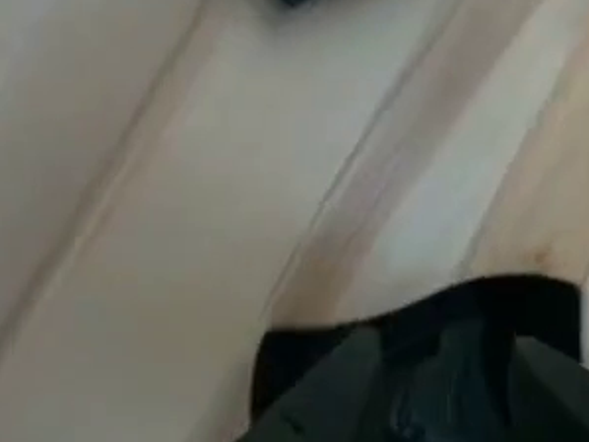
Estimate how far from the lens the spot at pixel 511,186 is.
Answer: around 18.6 cm
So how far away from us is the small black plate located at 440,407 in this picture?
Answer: around 17.5 cm
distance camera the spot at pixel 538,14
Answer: around 18.5 cm
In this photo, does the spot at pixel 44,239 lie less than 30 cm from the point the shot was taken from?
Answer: yes
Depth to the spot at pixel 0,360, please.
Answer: around 17.7 cm
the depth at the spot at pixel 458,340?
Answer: around 17.6 cm
